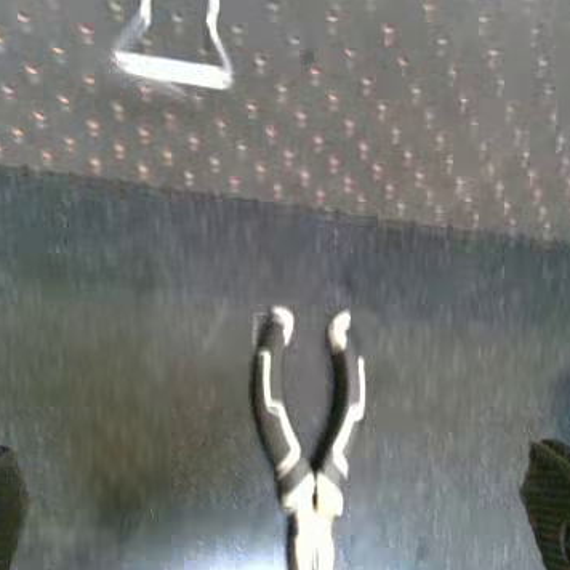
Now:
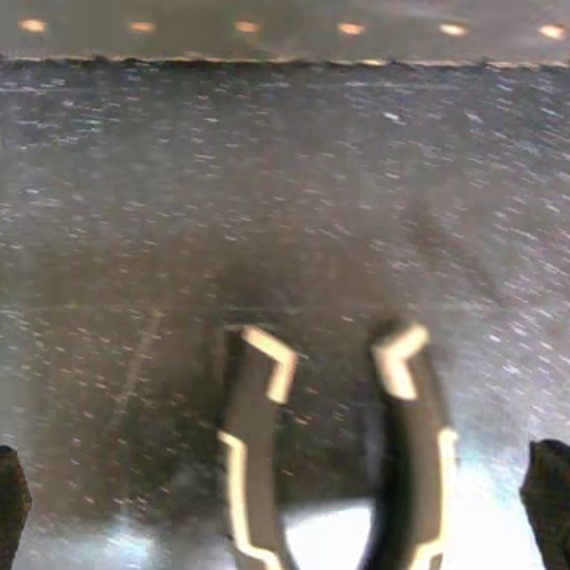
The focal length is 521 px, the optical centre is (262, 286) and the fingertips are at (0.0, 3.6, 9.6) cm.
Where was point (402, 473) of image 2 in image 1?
[341, 385]
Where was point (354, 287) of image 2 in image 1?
[318, 303]
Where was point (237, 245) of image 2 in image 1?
[264, 279]
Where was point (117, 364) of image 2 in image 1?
[205, 325]
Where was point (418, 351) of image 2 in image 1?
[348, 327]
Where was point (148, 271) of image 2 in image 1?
[221, 286]
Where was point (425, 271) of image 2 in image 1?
[350, 299]
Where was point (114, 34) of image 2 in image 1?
[220, 184]
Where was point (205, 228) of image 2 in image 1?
[249, 270]
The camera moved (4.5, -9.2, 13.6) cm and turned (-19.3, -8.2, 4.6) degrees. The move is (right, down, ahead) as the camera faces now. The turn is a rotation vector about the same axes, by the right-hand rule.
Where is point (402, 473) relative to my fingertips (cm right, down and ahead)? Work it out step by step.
In image 1: (341, 385)
Lens distortion: small
Corrected for the turn = (341, 385) rotated by (19.3, 8.2, -4.6) degrees = (420, 198)
Shift in y = 198 − 473 = -275 px
Pixels from centre = 198 − 286 = -88 px
Depth = (focal length × move down − pixels from centre × move ahead) ÷ shift = (521 × (-9.2) − (-88) × 13.6) ÷ (-275) = (-4793.2 − (-1196.8)) ÷ (-275) = -3596.4 ÷ (-275) = 13.1 cm
Right of the camera = (x − centre x) × depth ÷ focal length = (402 − 262) × 13.1 ÷ 521 = 3.5 cm
Down from the camera = (y − centre y) × depth ÷ focal length = (473 − 286) × 13.1 ÷ 521 = 4.7 cm
From the fingertips = (right, down, depth) − fingertips = (3.5, 4.7, 13.1) − (0.0, 3.6, 9.6) = (3.5, 1.1, 3.5) cm
Between the fingers? no
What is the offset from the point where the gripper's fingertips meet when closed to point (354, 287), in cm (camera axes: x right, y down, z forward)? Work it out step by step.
In image 1: (318, 303)
Lens distortion: small
Corrected for the turn = (318, 303) rotated by (19.3, 8.2, -4.6) degrees = (394, 112)
Shift in y = 112 − 287 = -175 px
Pixels from centre = 112 − 286 = -174 px
Depth = (focal length × move down − pixels from centre × move ahead) ÷ shift = (521 × (-9.2) − (-174) × 13.6) ÷ (-175) = (-4793.2 − (-2366.4)) ÷ (-175) = -2426.8 ÷ (-175) = 13.9 cm
Right of the camera = (x − centre x) × depth ÷ focal length = (354 − 262) × 13.9 ÷ 521 = 2.5 cm
Down from the camera = (y − centre y) × depth ÷ focal length = (287 − 286) × 13.9 ÷ 521 = 0.0 cm
From the fingertips = (right, down, depth) − fingertips = (2.5, 0.0, 13.9) − (0.0, 3.6, 9.6) = (2.5, -3.6, 4.3) cm
Between the fingers? no
